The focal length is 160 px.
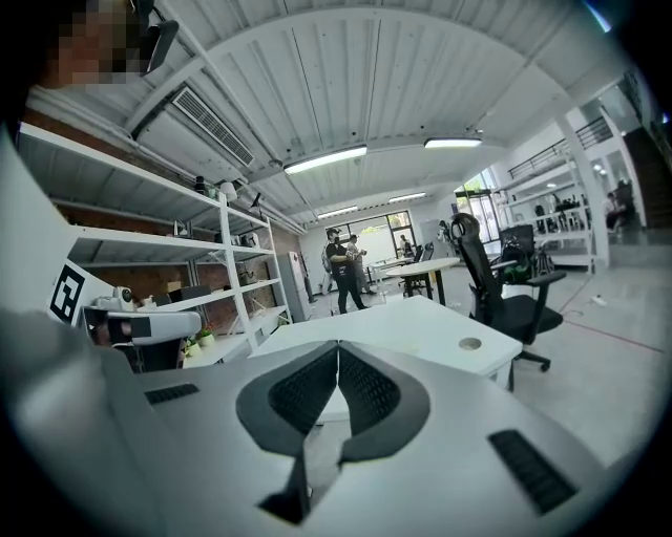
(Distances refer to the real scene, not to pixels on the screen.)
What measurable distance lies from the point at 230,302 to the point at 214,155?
1.936 meters

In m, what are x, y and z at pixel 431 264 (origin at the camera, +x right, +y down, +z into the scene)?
(1.273, -0.023, 1.979)

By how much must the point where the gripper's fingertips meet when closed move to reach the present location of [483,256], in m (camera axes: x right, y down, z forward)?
(0.758, -0.105, 0.540)

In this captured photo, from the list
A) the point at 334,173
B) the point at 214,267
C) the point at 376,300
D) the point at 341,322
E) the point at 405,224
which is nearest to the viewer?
the point at 341,322

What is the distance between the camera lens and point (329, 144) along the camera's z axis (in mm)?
2168

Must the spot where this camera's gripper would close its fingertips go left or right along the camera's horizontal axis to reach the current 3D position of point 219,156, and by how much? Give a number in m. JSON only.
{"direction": "left", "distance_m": 1.422}

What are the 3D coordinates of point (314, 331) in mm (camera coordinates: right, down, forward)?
(-105, 303, 698)

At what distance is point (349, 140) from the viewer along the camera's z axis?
7.039 feet

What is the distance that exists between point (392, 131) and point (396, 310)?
2.786 meters

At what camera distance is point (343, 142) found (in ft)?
7.139

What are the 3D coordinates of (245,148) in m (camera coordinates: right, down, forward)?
(-1.165, -1.498, 1.570)

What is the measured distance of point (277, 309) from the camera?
6.982 ft

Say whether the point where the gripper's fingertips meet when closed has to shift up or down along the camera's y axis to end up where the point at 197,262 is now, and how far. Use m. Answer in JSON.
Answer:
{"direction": "up", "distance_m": 0.097}

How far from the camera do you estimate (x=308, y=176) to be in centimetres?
296.5

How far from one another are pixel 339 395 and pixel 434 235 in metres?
5.758

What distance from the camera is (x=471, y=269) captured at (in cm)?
92.9

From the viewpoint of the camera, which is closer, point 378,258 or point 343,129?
point 343,129

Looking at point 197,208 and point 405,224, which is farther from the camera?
point 405,224

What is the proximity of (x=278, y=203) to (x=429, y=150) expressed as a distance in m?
3.723

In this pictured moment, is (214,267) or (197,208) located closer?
(197,208)

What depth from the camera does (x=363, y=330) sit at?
597mm

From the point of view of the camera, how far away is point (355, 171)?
10.237 feet

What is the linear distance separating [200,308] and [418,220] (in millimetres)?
5877

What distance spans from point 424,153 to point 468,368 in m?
3.837

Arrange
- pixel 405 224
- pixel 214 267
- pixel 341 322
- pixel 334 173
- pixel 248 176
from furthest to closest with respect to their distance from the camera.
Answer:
pixel 405 224 > pixel 334 173 > pixel 248 176 > pixel 214 267 > pixel 341 322

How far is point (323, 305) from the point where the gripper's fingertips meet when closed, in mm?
4412

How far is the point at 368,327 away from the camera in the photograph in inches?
24.22
